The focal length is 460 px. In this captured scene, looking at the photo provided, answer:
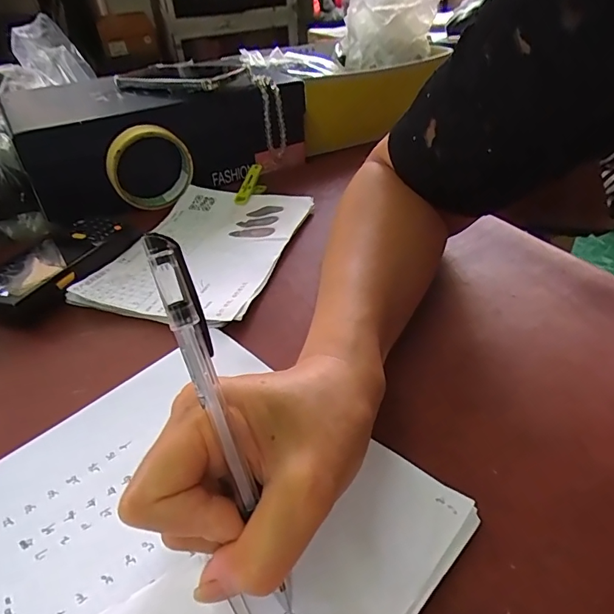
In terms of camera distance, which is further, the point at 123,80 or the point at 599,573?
the point at 123,80

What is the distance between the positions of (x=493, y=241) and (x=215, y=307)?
10.03 inches

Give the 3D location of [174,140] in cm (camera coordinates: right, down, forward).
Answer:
(-14.2, -17.8, 49.1)

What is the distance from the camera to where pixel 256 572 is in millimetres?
161

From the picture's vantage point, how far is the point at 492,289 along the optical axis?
0.358 metres

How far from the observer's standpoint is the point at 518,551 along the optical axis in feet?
0.684

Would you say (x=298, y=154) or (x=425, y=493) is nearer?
(x=425, y=493)

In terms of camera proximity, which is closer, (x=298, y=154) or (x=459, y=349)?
(x=459, y=349)

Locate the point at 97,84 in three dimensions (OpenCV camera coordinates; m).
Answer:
(-0.256, -0.272, 0.561)

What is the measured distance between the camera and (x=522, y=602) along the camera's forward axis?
0.194 metres

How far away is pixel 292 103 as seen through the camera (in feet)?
1.817

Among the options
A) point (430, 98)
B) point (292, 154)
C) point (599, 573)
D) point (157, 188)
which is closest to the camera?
point (599, 573)

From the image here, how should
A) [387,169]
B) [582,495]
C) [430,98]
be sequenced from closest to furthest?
[582,495]
[430,98]
[387,169]

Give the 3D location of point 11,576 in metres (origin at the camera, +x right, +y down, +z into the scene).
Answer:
(-0.134, 0.123, 0.209)

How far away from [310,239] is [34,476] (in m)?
0.294

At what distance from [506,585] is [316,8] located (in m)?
2.644

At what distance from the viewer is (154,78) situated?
20.62 inches

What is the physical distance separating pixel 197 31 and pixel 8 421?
6.683 feet

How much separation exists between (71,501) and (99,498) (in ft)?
0.046

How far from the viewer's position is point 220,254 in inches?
16.52

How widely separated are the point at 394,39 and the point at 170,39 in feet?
5.906

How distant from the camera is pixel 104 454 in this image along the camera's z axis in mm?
261

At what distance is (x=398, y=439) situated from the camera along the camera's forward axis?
0.252 metres
